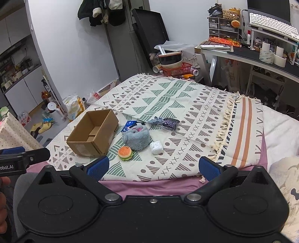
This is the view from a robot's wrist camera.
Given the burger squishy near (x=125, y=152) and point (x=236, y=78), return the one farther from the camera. It's point (x=236, y=78).
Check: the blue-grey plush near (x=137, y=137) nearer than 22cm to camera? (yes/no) no
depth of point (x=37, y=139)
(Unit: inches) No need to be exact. Close to 54in.
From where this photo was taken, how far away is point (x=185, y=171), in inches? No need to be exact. I'd estimate 16in.
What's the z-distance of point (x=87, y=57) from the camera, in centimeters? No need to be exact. Around 149cm.
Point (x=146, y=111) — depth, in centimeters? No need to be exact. It's about 68cm away.
